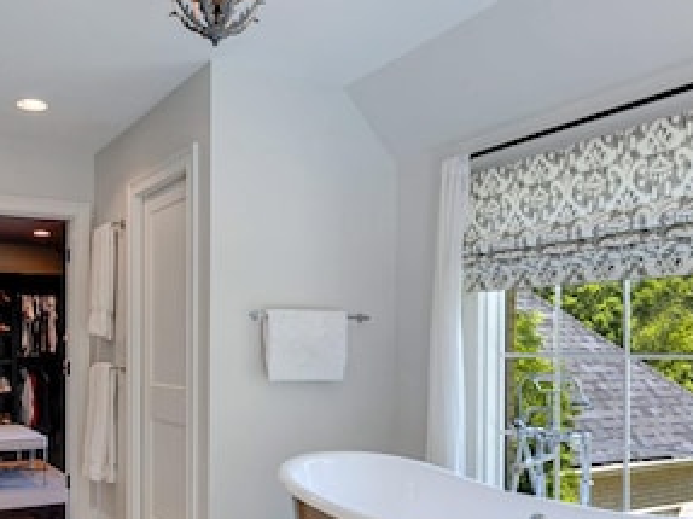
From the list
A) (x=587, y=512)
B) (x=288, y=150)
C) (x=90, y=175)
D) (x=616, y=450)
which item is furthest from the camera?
(x=90, y=175)

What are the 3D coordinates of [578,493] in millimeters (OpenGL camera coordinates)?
(884, -926, -2880)

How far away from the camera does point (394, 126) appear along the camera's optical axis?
11.9 feet

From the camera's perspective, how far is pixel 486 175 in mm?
3334

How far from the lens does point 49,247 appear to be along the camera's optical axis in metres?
6.92

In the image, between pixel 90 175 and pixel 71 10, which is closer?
pixel 71 10

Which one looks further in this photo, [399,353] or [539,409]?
[399,353]

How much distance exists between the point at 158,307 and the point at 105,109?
3.55 ft

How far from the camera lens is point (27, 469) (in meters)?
5.92

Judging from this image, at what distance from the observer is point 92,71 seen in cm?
325

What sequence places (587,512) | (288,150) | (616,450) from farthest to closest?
(288,150), (616,450), (587,512)

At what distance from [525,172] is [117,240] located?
219 centimetres

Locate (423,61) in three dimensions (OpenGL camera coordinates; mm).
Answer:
(292, 811, -3269)

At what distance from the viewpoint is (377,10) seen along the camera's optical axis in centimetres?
288

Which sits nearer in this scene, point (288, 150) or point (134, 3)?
point (134, 3)

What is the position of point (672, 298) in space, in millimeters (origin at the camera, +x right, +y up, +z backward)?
(1133, -161, -2796)

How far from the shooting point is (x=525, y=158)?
3188 mm

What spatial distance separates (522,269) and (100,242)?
91.6 inches

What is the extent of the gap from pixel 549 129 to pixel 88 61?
194 centimetres

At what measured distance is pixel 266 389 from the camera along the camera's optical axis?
3208 mm

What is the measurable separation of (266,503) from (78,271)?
6.74 ft

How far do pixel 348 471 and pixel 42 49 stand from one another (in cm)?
220

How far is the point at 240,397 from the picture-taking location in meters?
3.12
